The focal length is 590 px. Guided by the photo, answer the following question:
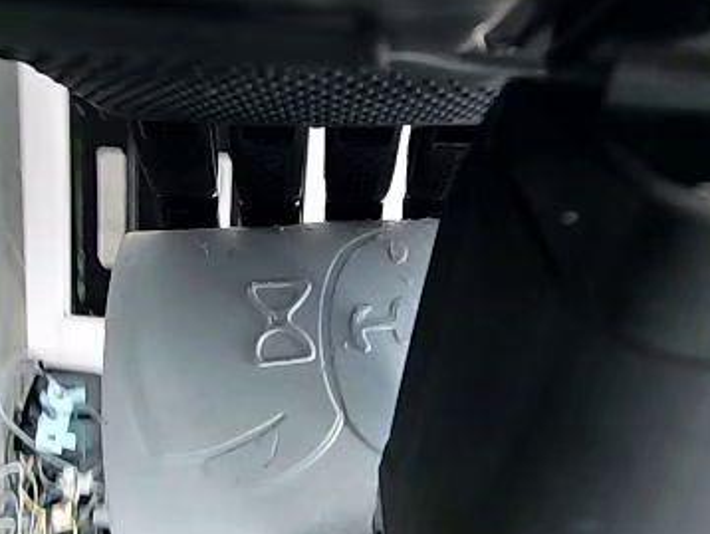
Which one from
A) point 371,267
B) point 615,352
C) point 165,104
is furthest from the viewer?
point 371,267

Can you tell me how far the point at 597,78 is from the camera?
48 mm

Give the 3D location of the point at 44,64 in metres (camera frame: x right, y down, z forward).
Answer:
(-0.033, -0.022, 0.062)

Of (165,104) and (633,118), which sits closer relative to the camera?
(633,118)

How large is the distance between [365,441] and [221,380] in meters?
0.026

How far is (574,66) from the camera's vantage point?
0.165 ft

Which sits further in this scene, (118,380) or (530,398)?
(118,380)

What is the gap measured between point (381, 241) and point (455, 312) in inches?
2.13

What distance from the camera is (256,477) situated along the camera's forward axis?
0.092 metres

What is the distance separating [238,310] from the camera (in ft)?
0.332

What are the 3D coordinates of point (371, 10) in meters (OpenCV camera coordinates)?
(0.001, -0.021, 0.049)

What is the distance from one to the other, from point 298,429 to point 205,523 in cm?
2.2

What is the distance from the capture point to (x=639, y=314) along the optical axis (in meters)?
0.042

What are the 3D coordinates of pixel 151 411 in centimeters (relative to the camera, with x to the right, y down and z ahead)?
(-3.4, 2.4, 9.5)

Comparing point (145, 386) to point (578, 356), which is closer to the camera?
point (578, 356)

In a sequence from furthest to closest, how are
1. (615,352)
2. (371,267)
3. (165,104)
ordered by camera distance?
(371,267), (165,104), (615,352)

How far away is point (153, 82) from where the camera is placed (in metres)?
0.070

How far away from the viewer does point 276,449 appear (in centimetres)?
9.3

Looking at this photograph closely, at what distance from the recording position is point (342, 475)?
93mm

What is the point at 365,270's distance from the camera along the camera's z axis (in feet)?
0.342

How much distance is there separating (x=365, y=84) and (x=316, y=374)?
0.047m

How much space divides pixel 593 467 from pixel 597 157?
23mm
